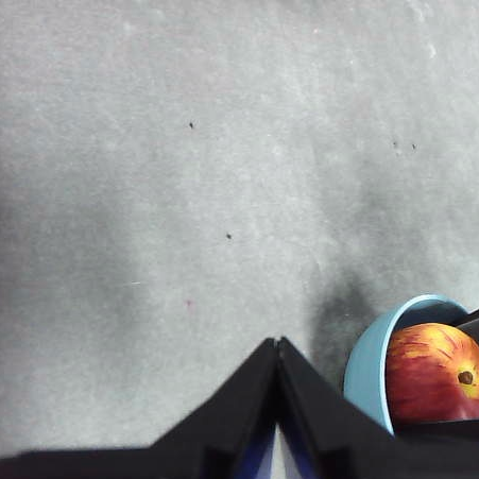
Imagine someone sliding the apple over to the blue bowl at 365,371. Right or left, in the image?
A: right B: left
B
Say the robot moves its gripper 20 centimeters forward in the direction it's pointing. Would the fingertips end up short of where they'd be level with the apple?
A: No B: Yes
A
